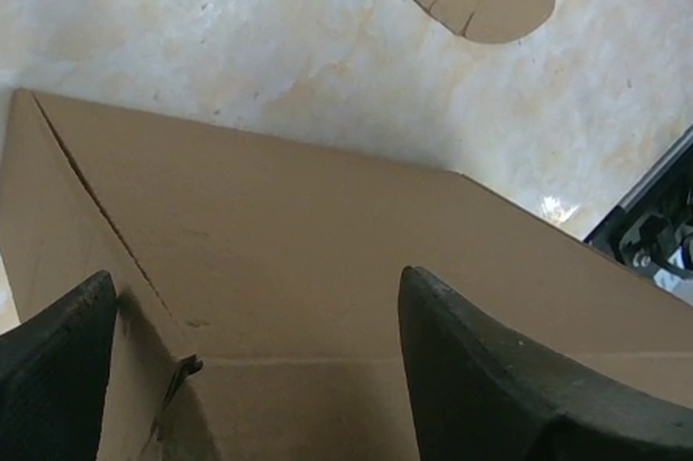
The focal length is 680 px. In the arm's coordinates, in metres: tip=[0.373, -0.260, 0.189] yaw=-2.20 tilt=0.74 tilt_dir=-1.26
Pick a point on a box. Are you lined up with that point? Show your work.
Box: at (253, 232)
Spot straight below the gripper: (183, 224)
Error right in the picture ≈ 0.025 m
Error up in the picture ≈ -0.009 m
Picture right, in the arm's axes = (cos(yaw), sin(yaw)) = (cos(-2.20), sin(-2.20)) = (-0.589, -0.808)
Picture up, in the arm's axes = (-sin(yaw), cos(yaw)) = (0.808, -0.589)
Move = error right × picture right + error up × picture up = 0.025 × (-0.589, -0.808) + (-0.009) × (0.808, -0.589) = (-0.022, -0.015) m
Target = tip + move = (0.373, -0.260) + (-0.022, -0.015) = (0.351, -0.275) m
Length of the move = √((-0.022)² + (-0.015)²) = 0.027 m
Lined up (within 0.02 m)? 0.027 ≥ 0.02, so no
